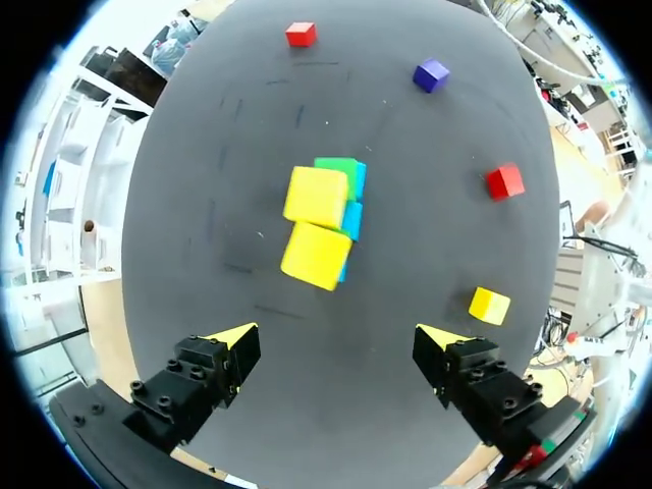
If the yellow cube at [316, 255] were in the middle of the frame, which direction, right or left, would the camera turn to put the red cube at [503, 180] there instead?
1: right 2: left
1
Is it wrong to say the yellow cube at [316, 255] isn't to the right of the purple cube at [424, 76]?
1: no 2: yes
1
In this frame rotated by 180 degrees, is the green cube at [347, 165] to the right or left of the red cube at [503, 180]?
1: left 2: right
2
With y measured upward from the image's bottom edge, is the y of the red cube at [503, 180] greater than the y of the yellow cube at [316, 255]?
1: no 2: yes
2
